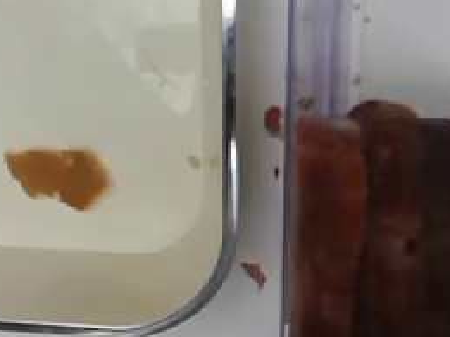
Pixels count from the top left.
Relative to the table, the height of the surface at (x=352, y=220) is 0.063 metres.
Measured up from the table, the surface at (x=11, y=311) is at 0.023 metres.
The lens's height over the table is 0.192 metres.
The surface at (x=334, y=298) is 0.072 metres above the table.
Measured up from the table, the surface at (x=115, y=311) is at 0.021 metres.
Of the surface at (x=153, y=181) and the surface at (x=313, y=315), the surface at (x=313, y=315) is higher.
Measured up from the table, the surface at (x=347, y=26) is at 0.000 metres.
